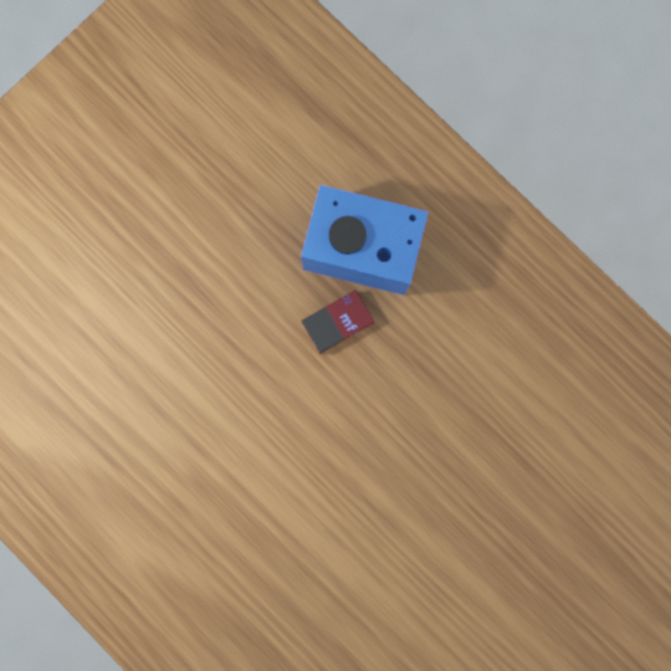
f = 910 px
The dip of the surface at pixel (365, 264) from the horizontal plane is 1 degree.
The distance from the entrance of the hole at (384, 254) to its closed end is 0.02 metres.
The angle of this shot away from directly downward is 7 degrees.
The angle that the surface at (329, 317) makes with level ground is 0 degrees.
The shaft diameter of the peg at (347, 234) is 0.04 metres.
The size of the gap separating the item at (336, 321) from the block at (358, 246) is 0.01 metres.
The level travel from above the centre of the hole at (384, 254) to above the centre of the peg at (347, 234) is 0.04 metres.
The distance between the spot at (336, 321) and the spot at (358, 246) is 0.09 metres.
